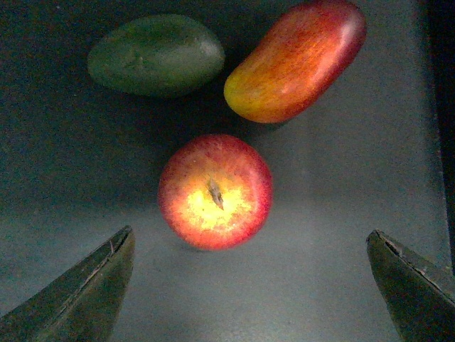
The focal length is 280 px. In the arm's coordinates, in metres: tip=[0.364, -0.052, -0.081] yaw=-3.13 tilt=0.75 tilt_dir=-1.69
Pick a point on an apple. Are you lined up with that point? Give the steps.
Apple: pixel (215, 192)
Spot straight below the gripper: (226, 237)
Error right in the image ≈ -0.008 m
Error up in the image ≈ 0.024 m
Image right, in the arm's axes = (cos(yaw), sin(yaw)) = (cos(-3.13), sin(-3.13)) = (-1.000, -0.012)
Image up, in the arm's axes = (-sin(yaw), cos(yaw)) = (0.012, -1.000)
Move = error right × image right + error up × image up = -0.008 × (-1.000, -0.012) + 0.024 × (0.012, -1.000) = (0.008, -0.024) m
Goal = tip + move = (0.364, -0.052) + (0.008, -0.024) = (0.372, -0.076) m
Distance to move = √(0.008² + (-0.024)²) = 0.025 m
Lined up (within 0.02 m)? 0.025 ≥ 0.02, so no
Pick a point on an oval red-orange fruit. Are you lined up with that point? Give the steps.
Oval red-orange fruit: pixel (295, 60)
Spot straight below the gripper: (226, 237)
Error right in the image ≈ 0.045 m
Error up in the image ≈ 0.119 m
Image right, in the arm's axes = (cos(yaw), sin(yaw)) = (cos(-3.13), sin(-3.13)) = (-1.000, -0.012)
Image up, in the arm's axes = (-sin(yaw), cos(yaw)) = (0.012, -1.000)
Move = error right × image right + error up × image up = 0.045 × (-1.000, -0.012) + 0.119 × (0.012, -1.000) = (-0.044, -0.120) m
Goal = tip + move = (0.364, -0.052) + (-0.044, -0.120) = (0.320, -0.172) m
Distance to move = √((-0.044)² + (-0.120)²) = 0.128 m
Lined up (within 0.02 m)? 0.128 ≥ 0.02, so no
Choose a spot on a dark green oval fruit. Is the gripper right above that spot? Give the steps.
Dark green oval fruit: pixel (156, 55)
Spot straight below the gripper: (226, 237)
Error right in the image ≈ -0.050 m
Error up in the image ≈ 0.118 m
Image right, in the arm's axes = (cos(yaw), sin(yaw)) = (cos(-3.13), sin(-3.13)) = (-1.000, -0.012)
Image up, in the arm's axes = (-sin(yaw), cos(yaw)) = (0.012, -1.000)
Move = error right × image right + error up × image up = -0.050 × (-1.000, -0.012) + 0.118 × (0.012, -1.000) = (0.051, -0.117) m
Goal = tip + move = (0.364, -0.052) + (0.051, -0.117) = (0.415, -0.169) m
Distance to move = √(0.051² + (-0.117)²) = 0.128 m
Lined up (within 0.02 m)? 0.128 ≥ 0.02, so no
